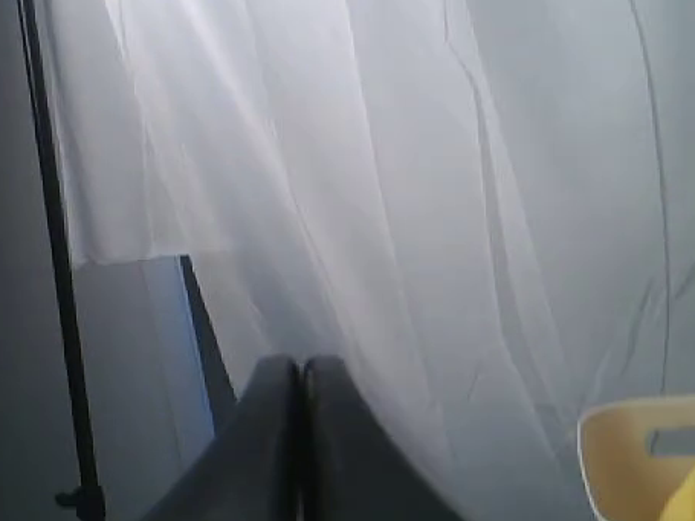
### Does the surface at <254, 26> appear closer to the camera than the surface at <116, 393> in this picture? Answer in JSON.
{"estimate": true}

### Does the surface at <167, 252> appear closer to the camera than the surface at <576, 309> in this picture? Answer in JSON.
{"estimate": false}

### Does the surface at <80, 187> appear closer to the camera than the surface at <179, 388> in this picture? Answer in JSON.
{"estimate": true}

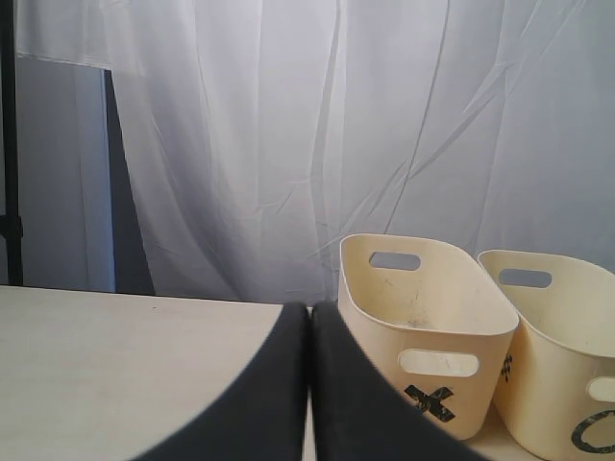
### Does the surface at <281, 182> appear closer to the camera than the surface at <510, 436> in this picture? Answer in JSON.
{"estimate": false}

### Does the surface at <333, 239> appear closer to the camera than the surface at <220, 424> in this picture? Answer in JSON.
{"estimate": false}

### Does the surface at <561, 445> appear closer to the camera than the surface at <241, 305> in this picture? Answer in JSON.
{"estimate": true}

